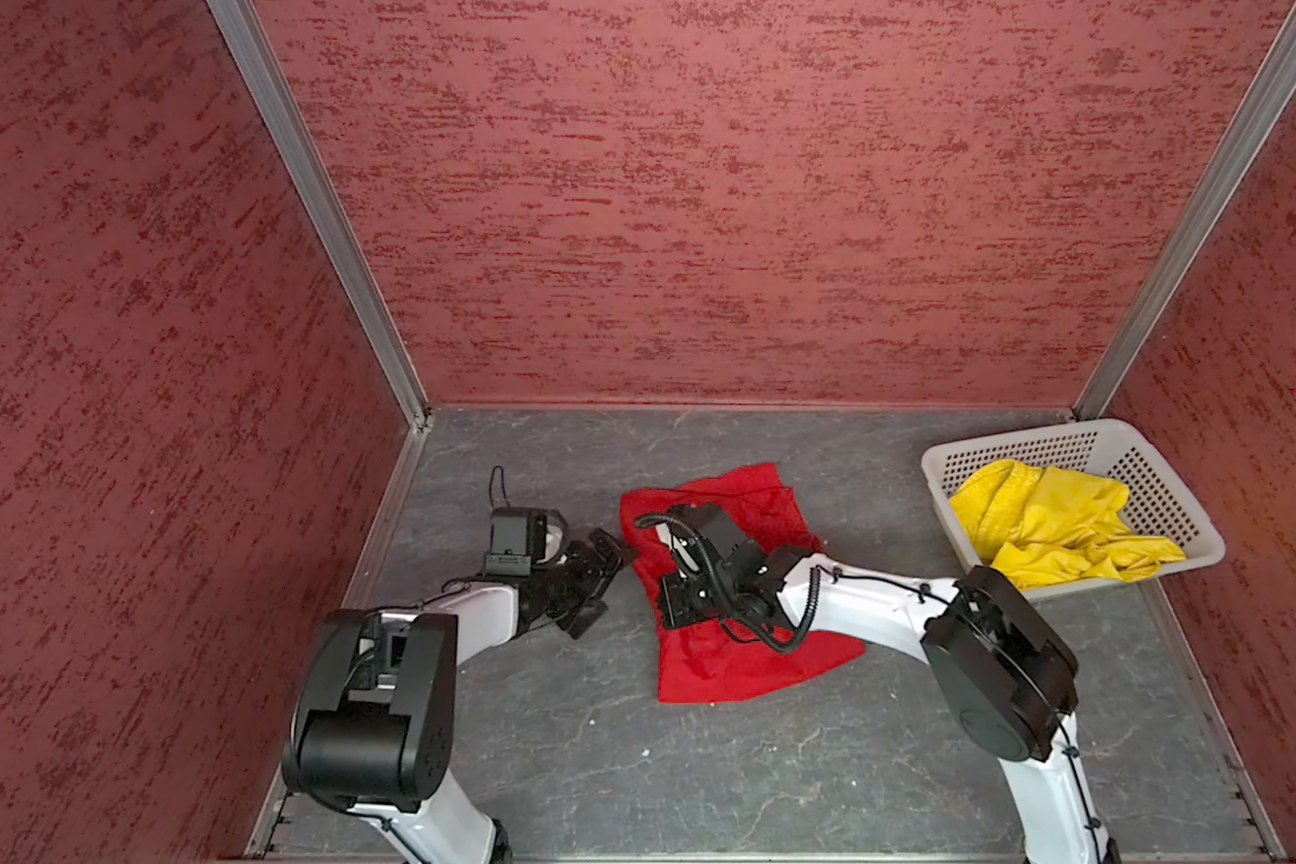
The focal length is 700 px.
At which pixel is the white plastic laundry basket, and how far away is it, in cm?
(1157, 499), 103.8 cm
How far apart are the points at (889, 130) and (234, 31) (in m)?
0.771
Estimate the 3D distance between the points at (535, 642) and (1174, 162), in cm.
107.4
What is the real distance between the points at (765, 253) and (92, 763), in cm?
94.8
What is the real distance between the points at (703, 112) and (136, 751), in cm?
91.7
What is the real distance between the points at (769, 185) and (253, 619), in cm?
84.8
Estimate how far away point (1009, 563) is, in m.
0.910
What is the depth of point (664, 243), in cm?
101.7
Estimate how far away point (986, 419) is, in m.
1.237
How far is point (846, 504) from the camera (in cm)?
111.3
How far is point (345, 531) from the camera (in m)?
1.048
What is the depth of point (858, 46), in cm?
82.0
